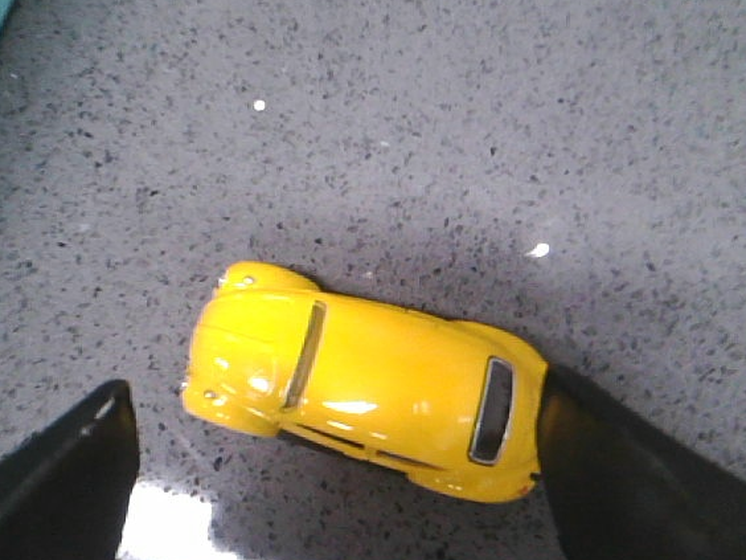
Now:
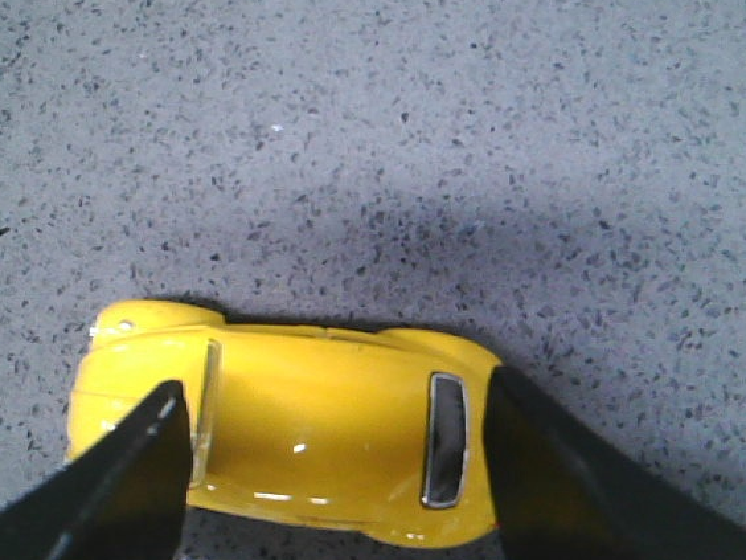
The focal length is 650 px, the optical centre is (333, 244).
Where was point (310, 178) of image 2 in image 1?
[406, 188]
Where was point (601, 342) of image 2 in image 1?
[633, 363]
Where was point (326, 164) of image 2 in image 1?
[420, 180]
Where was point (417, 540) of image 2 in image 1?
[456, 491]
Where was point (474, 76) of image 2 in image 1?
[557, 125]
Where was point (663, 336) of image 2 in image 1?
[688, 368]
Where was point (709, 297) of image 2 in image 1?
[734, 342]
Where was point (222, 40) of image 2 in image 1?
[351, 66]
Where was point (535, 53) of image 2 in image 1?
[613, 114]
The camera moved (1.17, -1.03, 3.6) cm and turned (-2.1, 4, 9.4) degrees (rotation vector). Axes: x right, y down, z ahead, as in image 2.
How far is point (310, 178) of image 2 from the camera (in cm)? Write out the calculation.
Match in image 1: (406, 188)
Lens distortion: small
With the camera's turn undone = (406, 188) rotated by (2.1, -4, -9.4) degrees = (349, 157)
Disparity in x = 349 - 310 = 39 px
Pixels from centre = 349 - 333 = 16 px
Depth = (focal length × move right - pixels from centre × move ahead) / disparity = (650 × 1.17 - 16 × 3.6) / 39 = (760.5 - 57.6) / 39 = 702.9 / 39 = 18.0 cm
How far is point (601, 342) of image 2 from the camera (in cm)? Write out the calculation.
Match in image 1: (633, 363)
Lens distortion: small
With the camera's turn undone = (633, 363) rotated by (2.1, -4, -9.4) degrees = (591, 290)
Disparity in y = 290 - 342 = -52 px
Pixels from centre = 290 - 244 = 46 px
Depth = (focal length × move down - pixels from centre × move ahead) / disparity = (650 × (-1.03) - 46 × 3.6) / (-52) = (-669.5 - 165.6) / (-52) = -835.1 / (-52) = 16.1 cm
